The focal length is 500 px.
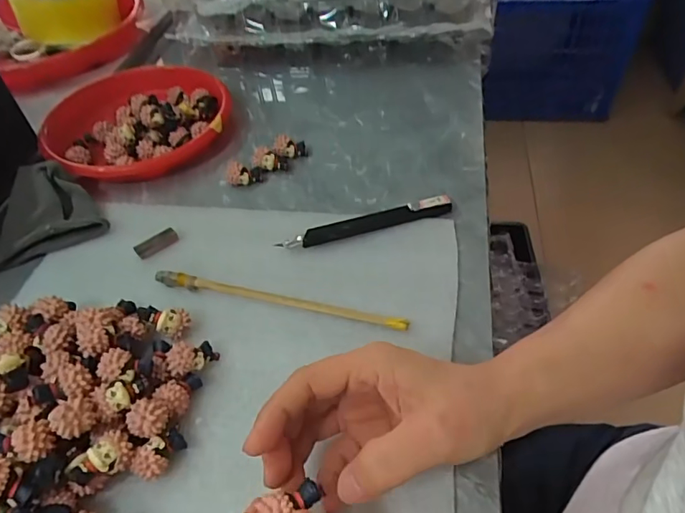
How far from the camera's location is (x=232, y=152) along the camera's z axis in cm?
47.2

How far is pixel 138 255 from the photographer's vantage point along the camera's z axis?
1.262 feet

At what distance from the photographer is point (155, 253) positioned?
0.384 m

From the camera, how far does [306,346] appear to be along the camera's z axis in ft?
1.076

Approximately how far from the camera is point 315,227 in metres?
0.391

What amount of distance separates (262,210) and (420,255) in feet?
0.452

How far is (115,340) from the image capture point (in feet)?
1.003

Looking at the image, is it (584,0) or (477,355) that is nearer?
(477,355)

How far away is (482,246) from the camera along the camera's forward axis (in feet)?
1.258

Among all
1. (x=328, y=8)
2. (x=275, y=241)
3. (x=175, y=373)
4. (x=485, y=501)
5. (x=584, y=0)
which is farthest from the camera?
(x=584, y=0)

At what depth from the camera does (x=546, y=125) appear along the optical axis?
1.860 meters

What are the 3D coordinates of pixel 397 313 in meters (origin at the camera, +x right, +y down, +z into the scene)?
(0.037, 0.038, 0.339)

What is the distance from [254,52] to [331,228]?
12.54 inches

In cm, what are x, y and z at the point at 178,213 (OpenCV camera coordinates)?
(-13.6, -3.6, 41.7)

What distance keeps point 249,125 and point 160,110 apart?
0.161m

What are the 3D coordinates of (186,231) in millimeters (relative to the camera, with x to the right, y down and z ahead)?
(-123, -20, 398)

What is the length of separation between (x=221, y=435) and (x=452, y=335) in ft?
0.510

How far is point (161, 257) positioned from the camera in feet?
1.242

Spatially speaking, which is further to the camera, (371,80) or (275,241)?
(371,80)

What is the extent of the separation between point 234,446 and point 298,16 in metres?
0.461

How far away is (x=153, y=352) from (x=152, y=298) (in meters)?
0.057

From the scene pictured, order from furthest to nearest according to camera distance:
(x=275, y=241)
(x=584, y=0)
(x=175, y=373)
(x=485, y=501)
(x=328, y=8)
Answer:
(x=584, y=0)
(x=328, y=8)
(x=275, y=241)
(x=175, y=373)
(x=485, y=501)

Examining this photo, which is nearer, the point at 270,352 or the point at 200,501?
the point at 200,501
